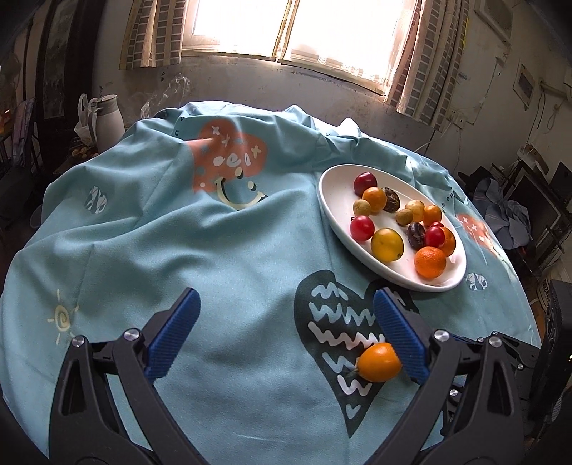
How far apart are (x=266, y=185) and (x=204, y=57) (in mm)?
947

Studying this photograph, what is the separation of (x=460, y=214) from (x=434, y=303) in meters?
0.325

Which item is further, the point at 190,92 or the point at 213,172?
the point at 190,92

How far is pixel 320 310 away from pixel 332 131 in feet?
1.540

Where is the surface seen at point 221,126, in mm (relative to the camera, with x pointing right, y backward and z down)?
(-94, -290, -148)

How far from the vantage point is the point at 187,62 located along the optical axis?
770 mm

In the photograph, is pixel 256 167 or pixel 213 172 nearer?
pixel 213 172

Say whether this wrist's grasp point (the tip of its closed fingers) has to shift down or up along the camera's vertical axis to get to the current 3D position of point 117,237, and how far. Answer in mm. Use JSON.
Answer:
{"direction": "up", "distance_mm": 25}

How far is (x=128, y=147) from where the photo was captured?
24.8cm

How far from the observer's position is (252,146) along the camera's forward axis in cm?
31.5

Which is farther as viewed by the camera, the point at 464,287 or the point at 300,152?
the point at 300,152

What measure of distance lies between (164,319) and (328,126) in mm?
588

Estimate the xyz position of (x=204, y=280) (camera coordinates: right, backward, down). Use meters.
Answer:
(-0.072, -0.180, 0.047)

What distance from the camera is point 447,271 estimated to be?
0.813 ft

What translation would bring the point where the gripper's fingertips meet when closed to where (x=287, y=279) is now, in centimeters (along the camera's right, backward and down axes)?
(0.2, -6.9, 1.4)

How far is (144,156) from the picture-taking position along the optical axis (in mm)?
239

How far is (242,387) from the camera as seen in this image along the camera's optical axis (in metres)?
0.128

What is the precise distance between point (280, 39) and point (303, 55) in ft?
0.450

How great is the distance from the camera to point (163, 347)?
0.219 ft

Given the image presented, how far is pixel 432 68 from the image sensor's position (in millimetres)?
594

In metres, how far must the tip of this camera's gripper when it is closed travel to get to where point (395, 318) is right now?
0.068

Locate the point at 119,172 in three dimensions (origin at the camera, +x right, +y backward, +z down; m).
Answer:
(-0.202, -0.204, -0.066)

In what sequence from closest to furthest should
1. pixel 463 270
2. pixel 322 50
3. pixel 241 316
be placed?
pixel 241 316, pixel 463 270, pixel 322 50

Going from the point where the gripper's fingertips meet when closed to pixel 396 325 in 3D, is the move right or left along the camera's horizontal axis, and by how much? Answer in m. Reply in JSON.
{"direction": "right", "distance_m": 0.050}

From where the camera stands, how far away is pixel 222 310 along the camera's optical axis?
6.45 inches

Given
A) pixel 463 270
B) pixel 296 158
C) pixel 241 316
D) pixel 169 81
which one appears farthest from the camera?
pixel 169 81

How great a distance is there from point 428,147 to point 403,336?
1288mm
